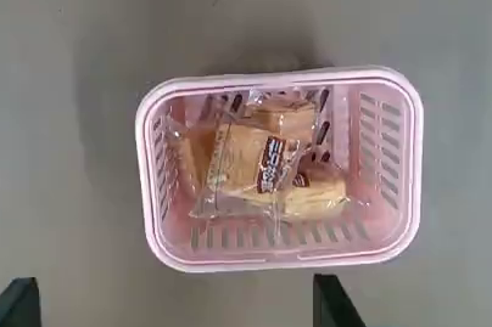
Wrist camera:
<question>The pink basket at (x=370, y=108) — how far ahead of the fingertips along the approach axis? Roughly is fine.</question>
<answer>38 cm</answer>
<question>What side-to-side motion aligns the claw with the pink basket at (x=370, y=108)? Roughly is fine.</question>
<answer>right 19 cm</answer>
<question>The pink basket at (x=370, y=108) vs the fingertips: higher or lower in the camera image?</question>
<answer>higher</answer>
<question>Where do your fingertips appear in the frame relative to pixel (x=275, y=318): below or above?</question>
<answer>above</answer>
